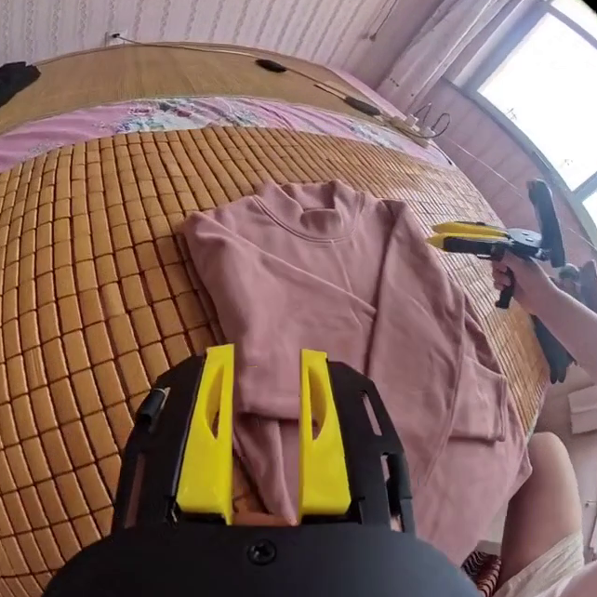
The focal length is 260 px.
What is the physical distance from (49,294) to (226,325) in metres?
0.21

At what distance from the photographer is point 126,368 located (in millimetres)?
214

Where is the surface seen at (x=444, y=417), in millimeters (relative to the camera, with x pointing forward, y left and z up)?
(328, -220, -165)

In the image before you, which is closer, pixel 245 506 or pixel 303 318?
pixel 245 506

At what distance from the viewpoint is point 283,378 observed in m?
0.26

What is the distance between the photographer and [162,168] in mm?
374

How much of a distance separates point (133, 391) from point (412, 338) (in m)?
0.38

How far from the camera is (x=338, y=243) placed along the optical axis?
415 mm

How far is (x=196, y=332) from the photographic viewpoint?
262 millimetres

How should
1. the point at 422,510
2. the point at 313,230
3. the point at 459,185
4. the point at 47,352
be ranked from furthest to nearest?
the point at 459,185
the point at 313,230
the point at 422,510
the point at 47,352

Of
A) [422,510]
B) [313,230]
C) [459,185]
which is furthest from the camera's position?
[459,185]

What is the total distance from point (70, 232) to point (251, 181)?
0.965 feet

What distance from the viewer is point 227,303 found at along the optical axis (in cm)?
27.4

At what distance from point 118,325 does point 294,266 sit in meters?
0.23

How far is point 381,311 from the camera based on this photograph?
0.38 meters

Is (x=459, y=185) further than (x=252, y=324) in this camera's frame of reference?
Yes

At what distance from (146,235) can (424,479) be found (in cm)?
48.4

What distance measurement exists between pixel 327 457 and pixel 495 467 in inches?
20.14

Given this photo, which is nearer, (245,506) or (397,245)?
(245,506)

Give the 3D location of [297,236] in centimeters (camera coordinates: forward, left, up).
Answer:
(38.4, 0.1, 9.1)

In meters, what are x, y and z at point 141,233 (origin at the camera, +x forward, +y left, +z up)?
(0.296, 0.196, 0.090)

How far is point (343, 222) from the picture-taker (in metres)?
0.44

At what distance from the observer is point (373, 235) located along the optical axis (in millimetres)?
467
